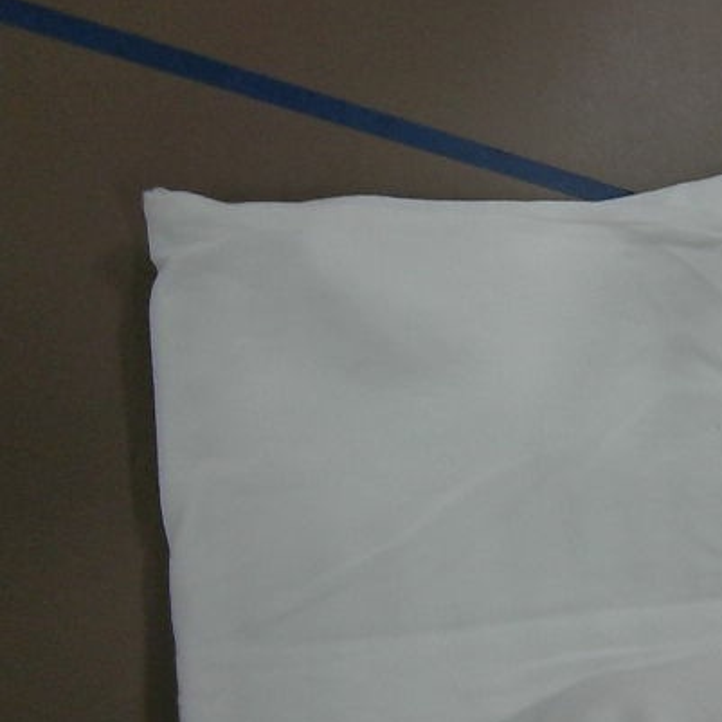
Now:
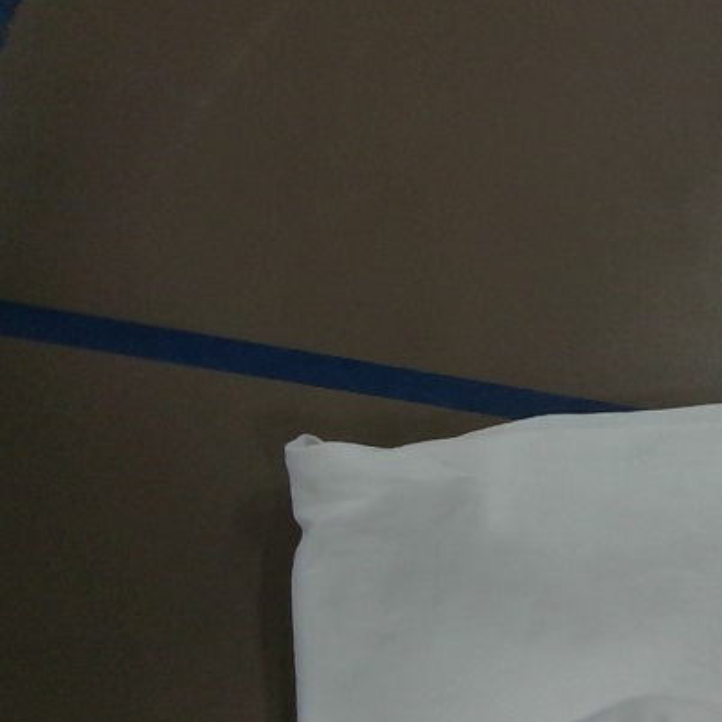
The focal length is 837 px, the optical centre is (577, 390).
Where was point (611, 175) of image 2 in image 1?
out of view
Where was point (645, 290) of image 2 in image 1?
[449, 41]
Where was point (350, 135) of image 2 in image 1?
out of view
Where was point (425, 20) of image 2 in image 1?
out of view
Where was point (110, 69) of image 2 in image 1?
out of view
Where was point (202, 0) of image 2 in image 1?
out of view
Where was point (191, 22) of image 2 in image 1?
out of view
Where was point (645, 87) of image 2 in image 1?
out of view
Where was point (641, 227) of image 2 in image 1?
out of view
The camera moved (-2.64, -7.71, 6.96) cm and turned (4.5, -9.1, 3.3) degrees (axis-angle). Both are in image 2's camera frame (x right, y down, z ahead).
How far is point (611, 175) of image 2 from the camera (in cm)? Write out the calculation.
Match in image 1: out of view, so can't triangulate
Estimated depth: about 28.6 cm
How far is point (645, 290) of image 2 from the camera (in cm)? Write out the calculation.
Match in image 1: (449, 41)
Lens distortion: small
Corrected for the turn = (449, 41) rotated by (-4.5, 9.1, -3.3) degrees = (567, 124)
Shift in y = 124 - 290 = -166 px
Pixels from centre = 124 - 390 = -266 px
Depth = (focal length * move down - pixels from centre * move ahead) / shift = (837 * (-7.71) - (-266) * 6.96) / (-166) = (-6453.27 - (-1851.36)) / (-166) = -4601.91 / (-166) = 27.7 cm
